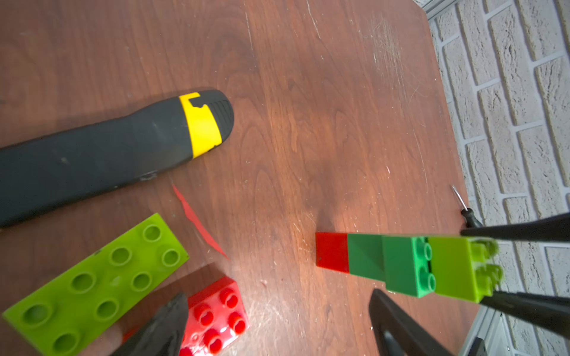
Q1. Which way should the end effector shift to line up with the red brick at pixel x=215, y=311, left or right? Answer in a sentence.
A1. The red brick at pixel x=215, y=311 is positioned to the gripper's left.

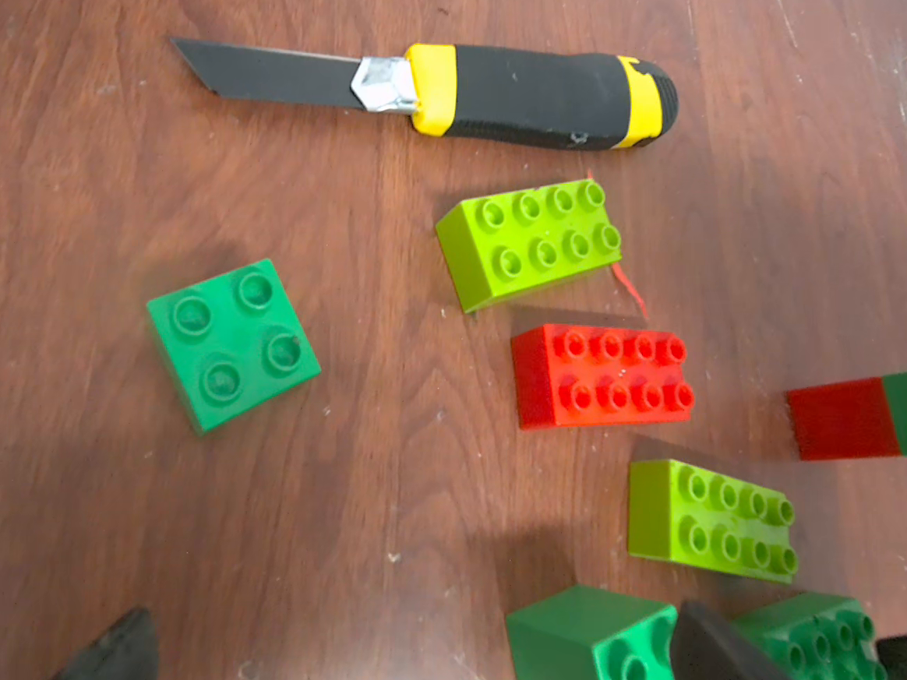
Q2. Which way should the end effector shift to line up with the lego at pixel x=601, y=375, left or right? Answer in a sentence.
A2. The lego at pixel x=601, y=375 is positioned to the gripper's right.

